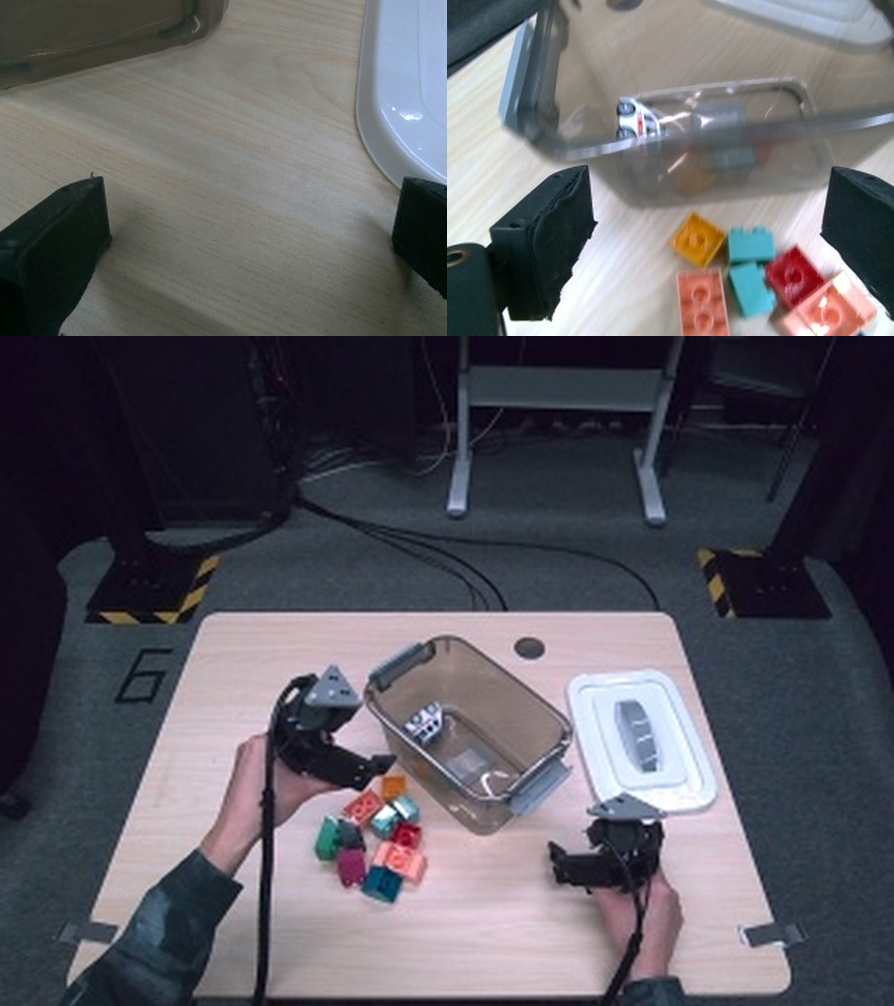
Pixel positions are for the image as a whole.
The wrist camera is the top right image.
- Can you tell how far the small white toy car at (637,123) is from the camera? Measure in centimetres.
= 25.5
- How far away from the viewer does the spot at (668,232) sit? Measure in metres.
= 0.254
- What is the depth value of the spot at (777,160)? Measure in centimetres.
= 18.3
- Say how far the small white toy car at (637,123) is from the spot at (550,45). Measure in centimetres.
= 9.0
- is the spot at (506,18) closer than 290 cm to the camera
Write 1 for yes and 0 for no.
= 1
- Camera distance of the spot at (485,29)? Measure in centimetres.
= 145.5
